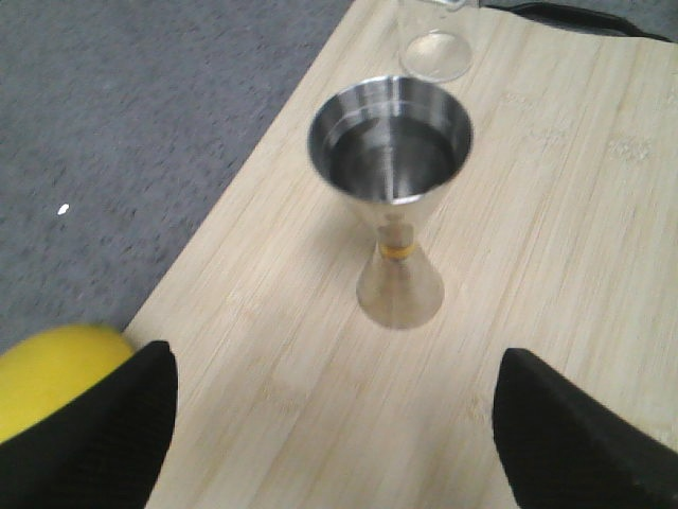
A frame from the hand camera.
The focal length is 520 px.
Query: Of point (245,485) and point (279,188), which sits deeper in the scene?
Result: point (279,188)
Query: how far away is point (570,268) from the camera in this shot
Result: 24.2 centimetres
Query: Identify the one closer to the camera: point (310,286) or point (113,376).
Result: point (113,376)
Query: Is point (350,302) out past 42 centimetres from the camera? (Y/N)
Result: N
